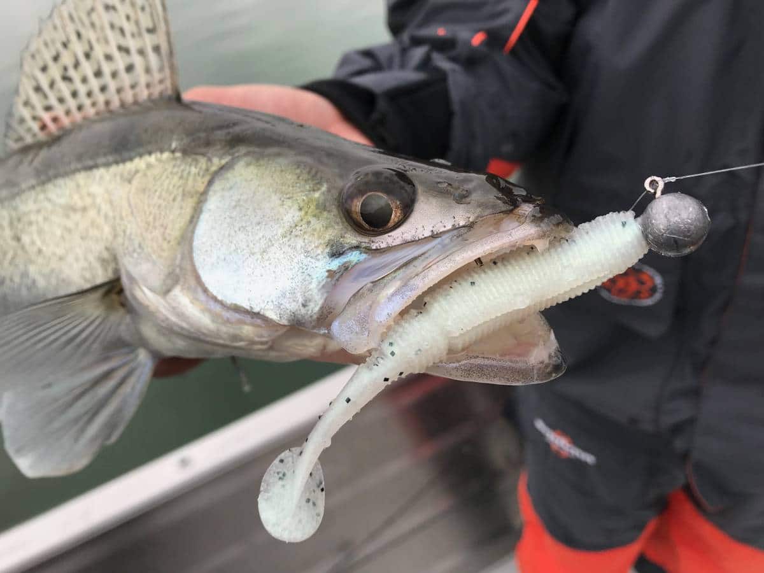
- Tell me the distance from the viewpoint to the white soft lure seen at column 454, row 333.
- 16.9 cm.
